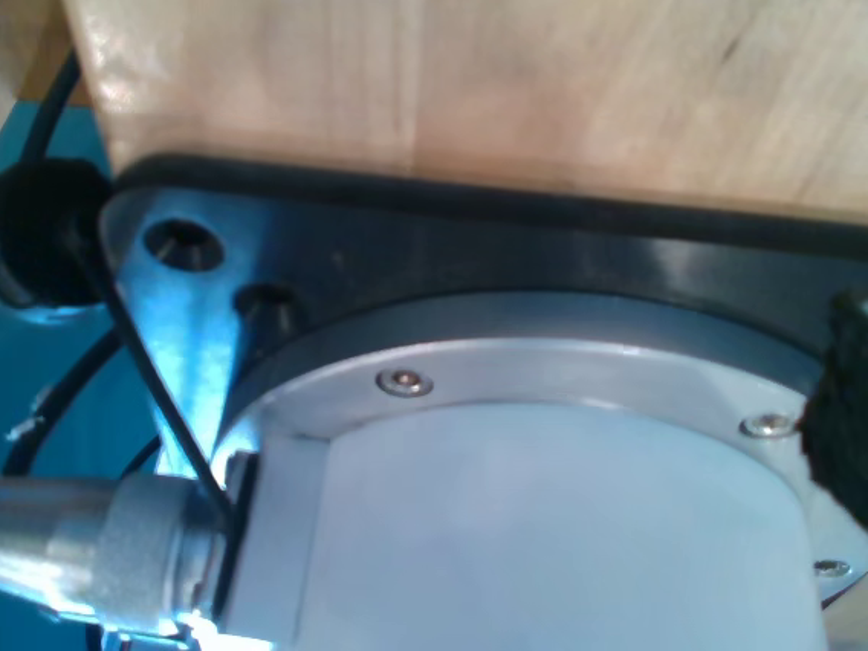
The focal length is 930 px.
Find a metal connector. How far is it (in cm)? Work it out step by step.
Pixel: (72, 546)
Edges: (62, 615), (73, 480)
Apparent size = √((73 - 62)² + (615 - 480)²) = 135 px
Actual size ≈ 2.1 cm
Distance from the camera = focal length × actual size / apparent size = 930 × 2.1 / 135 = 14.5 cm
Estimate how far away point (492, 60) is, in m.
0.114
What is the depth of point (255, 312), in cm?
15.3
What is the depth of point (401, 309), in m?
0.132
